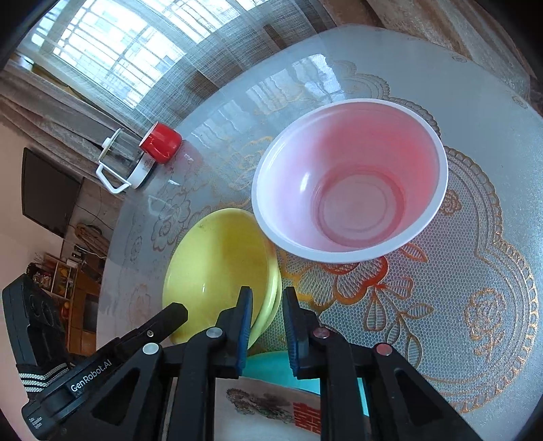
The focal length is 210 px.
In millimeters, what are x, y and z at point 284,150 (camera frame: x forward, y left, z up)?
(141, -13, 62)

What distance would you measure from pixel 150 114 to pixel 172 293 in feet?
3.21

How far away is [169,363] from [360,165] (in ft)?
0.55

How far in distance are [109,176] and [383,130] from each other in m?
0.64

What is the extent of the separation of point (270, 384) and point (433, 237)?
12.8 centimetres

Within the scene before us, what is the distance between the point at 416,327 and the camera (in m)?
0.09

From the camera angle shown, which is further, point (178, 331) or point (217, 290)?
point (217, 290)

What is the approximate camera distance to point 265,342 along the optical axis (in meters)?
0.14

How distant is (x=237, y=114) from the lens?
1.124 feet

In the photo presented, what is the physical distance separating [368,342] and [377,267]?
0.158ft

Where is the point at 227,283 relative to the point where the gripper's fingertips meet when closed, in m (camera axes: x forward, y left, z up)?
(0.040, 0.034, -0.003)

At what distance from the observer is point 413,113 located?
0.275ft

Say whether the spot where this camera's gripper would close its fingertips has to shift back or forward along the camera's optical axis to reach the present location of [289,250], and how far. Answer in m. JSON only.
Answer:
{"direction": "back", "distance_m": 0.031}

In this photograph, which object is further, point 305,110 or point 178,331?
point 305,110

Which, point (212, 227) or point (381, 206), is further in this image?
point (212, 227)

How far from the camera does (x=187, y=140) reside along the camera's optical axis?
1.465ft

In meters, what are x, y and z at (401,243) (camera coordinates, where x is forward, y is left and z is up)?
(0.069, -0.052, -0.002)

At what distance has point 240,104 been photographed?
14.06 inches

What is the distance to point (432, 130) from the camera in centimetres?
7.4

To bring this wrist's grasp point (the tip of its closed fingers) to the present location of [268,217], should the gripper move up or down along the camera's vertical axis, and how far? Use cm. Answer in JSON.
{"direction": "up", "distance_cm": 4.8}

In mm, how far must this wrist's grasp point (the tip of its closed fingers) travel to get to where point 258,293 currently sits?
23

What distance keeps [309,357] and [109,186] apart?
2.070 ft

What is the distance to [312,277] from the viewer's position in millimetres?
144

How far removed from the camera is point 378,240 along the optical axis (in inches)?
4.90

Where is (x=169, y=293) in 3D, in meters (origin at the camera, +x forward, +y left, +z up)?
(0.164, 0.086, -0.050)

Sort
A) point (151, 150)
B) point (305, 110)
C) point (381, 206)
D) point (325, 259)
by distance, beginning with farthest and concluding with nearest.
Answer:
point (151, 150) > point (305, 110) > point (381, 206) > point (325, 259)

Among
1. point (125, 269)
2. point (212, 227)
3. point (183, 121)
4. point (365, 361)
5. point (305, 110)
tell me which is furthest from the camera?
point (183, 121)
